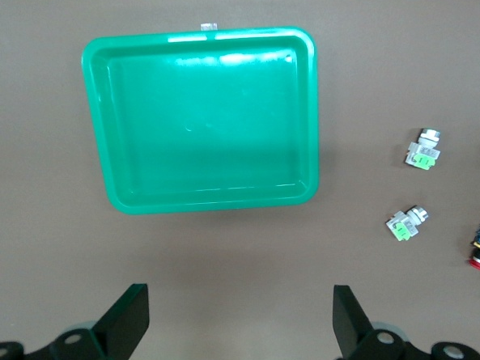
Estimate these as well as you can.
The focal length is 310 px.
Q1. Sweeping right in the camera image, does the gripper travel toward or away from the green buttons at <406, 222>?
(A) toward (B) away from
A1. A

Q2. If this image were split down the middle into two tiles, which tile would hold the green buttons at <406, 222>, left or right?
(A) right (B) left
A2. A

